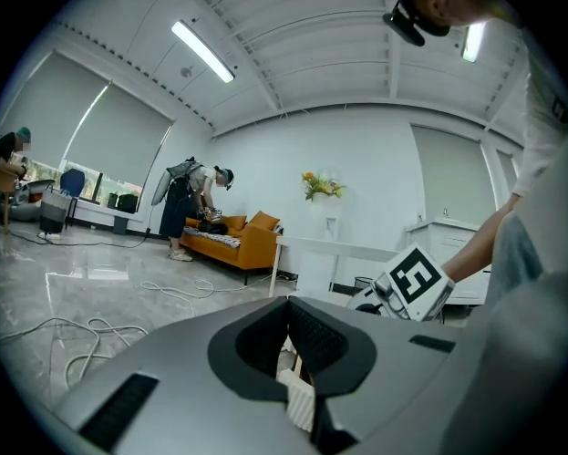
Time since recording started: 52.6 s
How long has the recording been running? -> 52.6 s
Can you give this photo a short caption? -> People in a bright, white-walled room
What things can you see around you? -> I can see people, a sofa with cushions, flowers, a white table, a white cabinet, window blinds, ceiling lights, cables and a device with a black-and-white marker.
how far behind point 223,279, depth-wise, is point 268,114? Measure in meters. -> 1.00
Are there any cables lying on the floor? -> Yes
